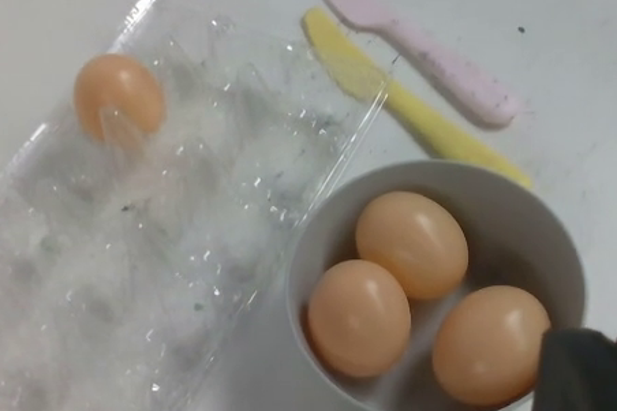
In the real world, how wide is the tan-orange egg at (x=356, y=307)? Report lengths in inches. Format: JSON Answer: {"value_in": 1.7}
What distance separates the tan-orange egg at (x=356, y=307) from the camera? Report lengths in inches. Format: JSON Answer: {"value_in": 13.1}
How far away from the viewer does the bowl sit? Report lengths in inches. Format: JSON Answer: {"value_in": 14.5}
